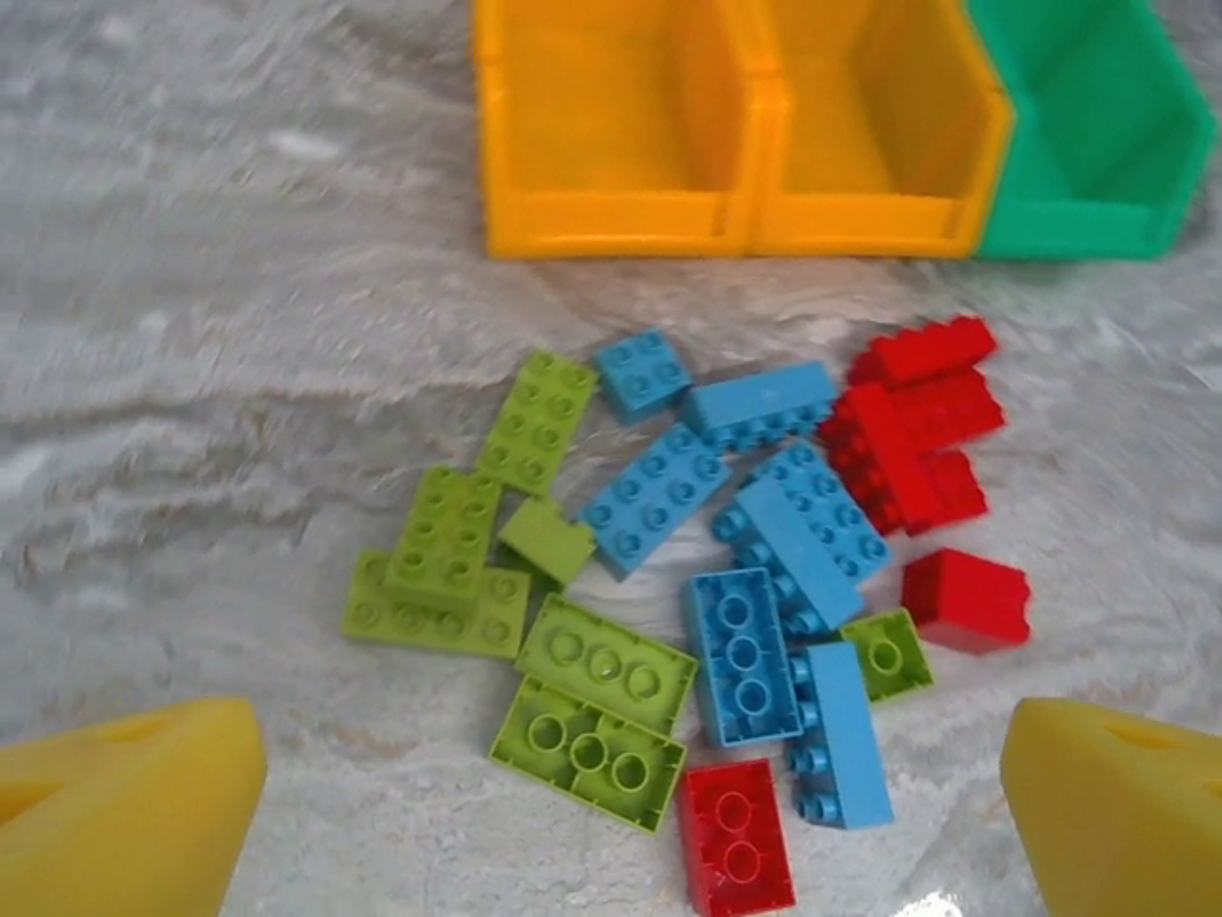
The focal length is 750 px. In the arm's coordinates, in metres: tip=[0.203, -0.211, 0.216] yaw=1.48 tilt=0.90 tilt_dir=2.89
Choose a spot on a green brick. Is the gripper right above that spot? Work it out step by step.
Green brick: at (558, 740)
Going straight down, the gripper lands at: (522, 788)
Offset right in the picture ≈ 0.012 m
Offset up in the picture ≈ 0.016 m
Picture right, in the arm's axes = (cos(yaw), sin(yaw)) = (cos(1.48), sin(1.48)) = (0.091, 0.996)
Picture up, in the arm's axes = (-sin(yaw), cos(yaw)) = (-0.996, 0.091)
Move = offset right × picture right + offset up × picture up = 0.012 × (0.091, 0.996) + 0.016 × (-0.996, 0.091) = (-0.015, 0.013) m
Goal = tip + move = (0.203, -0.211) + (-0.015, 0.013) = (0.188, -0.198) m
Distance to move = √((-0.015)² + 0.013²) = 0.01985 m
Lined up (within 0.02 m)? 0.01985 < 0.02, so yes
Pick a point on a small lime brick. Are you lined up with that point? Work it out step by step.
Small lime brick: at (898, 669)
Going straight down, the gripper lands at: (522, 788)
Offset right in the picture ≈ 0.142 m
Offset up in the picture ≈ 0.042 m
Picture right, in the arm's axes = (cos(yaw), sin(yaw)) = (cos(1.48), sin(1.48)) = (0.091, 0.996)
Picture up, in the arm's axes = (-sin(yaw), cos(yaw)) = (-0.996, 0.091)
Move = offset right × picture right + offset up × picture up = 0.142 × (0.091, 0.996) + 0.042 × (-0.996, 0.091) = (-0.029, 0.145) m
Goal = tip + move = (0.203, -0.211) + (-0.029, 0.145) = (0.174, -0.066) m
Distance to move = √((-0.029)² + 0.145²) = 0.148 m
Lined up (within 0.02 m)? 0.148 ≥ 0.02, so no
